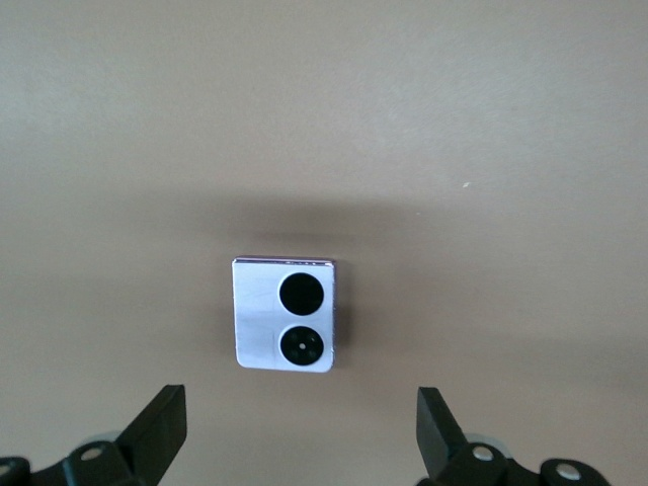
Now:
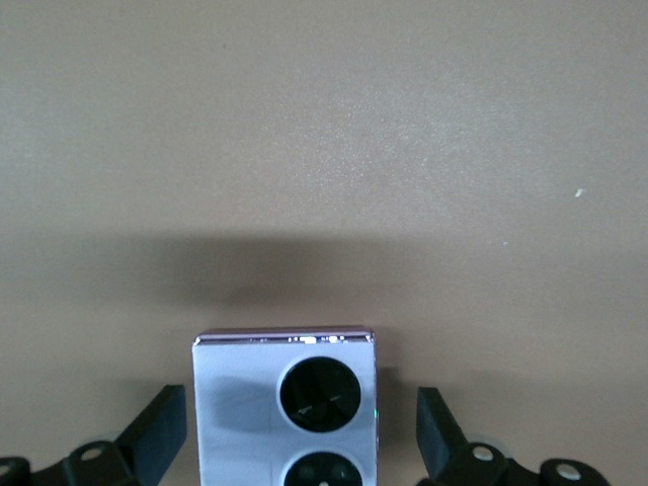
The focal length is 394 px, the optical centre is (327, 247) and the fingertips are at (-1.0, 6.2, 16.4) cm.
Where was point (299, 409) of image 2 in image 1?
[289, 301]
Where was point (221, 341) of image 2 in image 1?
[248, 261]
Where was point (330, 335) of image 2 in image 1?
[309, 261]
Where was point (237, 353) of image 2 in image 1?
[256, 268]
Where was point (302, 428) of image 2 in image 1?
[291, 312]
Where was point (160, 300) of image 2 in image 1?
[214, 237]
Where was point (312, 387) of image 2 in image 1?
[297, 289]
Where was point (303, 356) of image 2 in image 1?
[292, 272]
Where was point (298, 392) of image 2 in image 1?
[289, 292]
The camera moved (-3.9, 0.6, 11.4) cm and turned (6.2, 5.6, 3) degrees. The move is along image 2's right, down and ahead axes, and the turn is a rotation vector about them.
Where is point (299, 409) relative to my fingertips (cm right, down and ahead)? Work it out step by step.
Same point in image 1: (289, 301)
Lens distortion: small
Without the rotation = (289, 301) rotated by (-6.2, -5.6, -3) degrees = (253, 349)
Shift in y = 349 - 409 = -60 px
Pixels from centre = 349 - 247 = 102 px
Depth = (focal length · move down - pixels from centre · move ahead) / shift = (394 · 0.6 - 102 · 11.4) / (-60) = (236.4 - 1162.8) / (-60) = -926.4 / (-60) = 15.4 cm
Right of the camera = (x - centre x) · depth / focal length = (299 - 327) · 15.4 / 394 = -1.1 cm
Down from the camera = (y - centre y) · depth / focal length = (409 - 247) · 15.4 / 394 = 6.3 cm
From the fingertips = (right, down, depth) - fingertips = (-1.1, 6.3, 15.4) - (-1.0, 6.2, 16.4) = (-0.1, 0.1, -1.0) cm
Between the fingers? yes
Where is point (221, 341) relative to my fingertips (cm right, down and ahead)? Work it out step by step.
Same point in image 1: (248, 261)
Lens distortion: small
Without the rotation = (248, 261) rotated by (-6.2, -5.6, -3) degrees = (208, 310)
Shift in y = 310 - 341 = -31 px
Pixels from centre = 310 - 247 = 63 px
Depth = (focal length · move down - pixels from centre · move ahead) / shift = (394 · 0.6 - 63 · 11.4) / (-31) = (236.4 - 718.2) / (-31) = -481.8 / (-31) = 15.5 cm
Right of the camera = (x - centre x) · depth / focal length = (221 - 327) · 15.5 / 394 = -4.2 cm
Down from the camera = (y - centre y) · depth / focal length = (341 - 247) · 15.5 / 394 = 3.7 cm
From the fingertips = (right, down, depth) - fingertips = (-4.2, 3.7, 15.5) - (-1.0, 6.2, 16.4) = (-3.2, -2.5, -0.9) cm
Between the fingers? no
